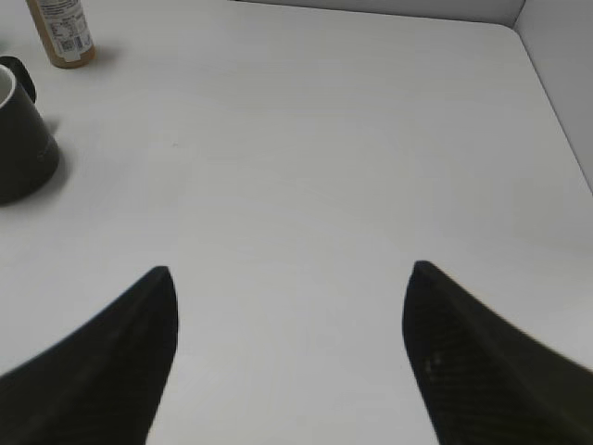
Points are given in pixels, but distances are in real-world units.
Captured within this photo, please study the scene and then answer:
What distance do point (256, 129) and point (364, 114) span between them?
0.393ft

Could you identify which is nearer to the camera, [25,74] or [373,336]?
[373,336]

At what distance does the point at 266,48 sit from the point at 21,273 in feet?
1.198

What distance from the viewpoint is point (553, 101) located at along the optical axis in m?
0.523

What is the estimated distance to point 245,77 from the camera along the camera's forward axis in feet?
1.715

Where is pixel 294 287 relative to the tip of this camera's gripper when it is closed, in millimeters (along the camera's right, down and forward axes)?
(-2, 40, 238)

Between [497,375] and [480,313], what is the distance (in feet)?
0.064

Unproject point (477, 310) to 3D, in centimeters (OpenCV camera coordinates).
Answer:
(3.7, 2.1, 9.3)

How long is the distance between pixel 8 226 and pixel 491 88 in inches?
20.26

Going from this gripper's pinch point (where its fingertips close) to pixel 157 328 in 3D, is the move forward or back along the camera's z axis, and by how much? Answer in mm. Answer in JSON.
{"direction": "back", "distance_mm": 18}

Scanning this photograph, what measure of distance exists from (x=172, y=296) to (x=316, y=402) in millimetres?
224

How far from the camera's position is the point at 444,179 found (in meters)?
0.440

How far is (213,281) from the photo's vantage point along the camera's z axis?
1.176 ft

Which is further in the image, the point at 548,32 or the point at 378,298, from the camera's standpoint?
the point at 548,32

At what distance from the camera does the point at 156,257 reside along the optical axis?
1.210 ft

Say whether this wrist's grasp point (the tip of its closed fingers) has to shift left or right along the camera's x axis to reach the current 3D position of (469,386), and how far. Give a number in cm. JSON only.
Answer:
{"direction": "right", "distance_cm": 3.3}

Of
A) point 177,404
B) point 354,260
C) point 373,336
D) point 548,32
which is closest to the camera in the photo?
point 177,404

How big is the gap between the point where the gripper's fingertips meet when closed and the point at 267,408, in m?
0.213

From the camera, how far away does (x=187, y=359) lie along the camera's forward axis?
0.320m

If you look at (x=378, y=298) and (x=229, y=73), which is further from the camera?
(x=229, y=73)

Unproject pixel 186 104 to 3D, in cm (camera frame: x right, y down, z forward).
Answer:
(-11.9, -10.8, 48.7)

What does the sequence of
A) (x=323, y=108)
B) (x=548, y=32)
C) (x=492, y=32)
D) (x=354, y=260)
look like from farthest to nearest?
(x=492, y=32) → (x=548, y=32) → (x=323, y=108) → (x=354, y=260)

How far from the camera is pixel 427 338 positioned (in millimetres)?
105

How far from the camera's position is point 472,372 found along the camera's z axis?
0.084 meters

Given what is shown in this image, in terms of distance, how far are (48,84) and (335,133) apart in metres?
0.314

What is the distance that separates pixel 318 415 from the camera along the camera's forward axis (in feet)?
0.991

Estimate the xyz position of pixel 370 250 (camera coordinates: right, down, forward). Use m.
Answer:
(0.061, 0.038, 0.385)
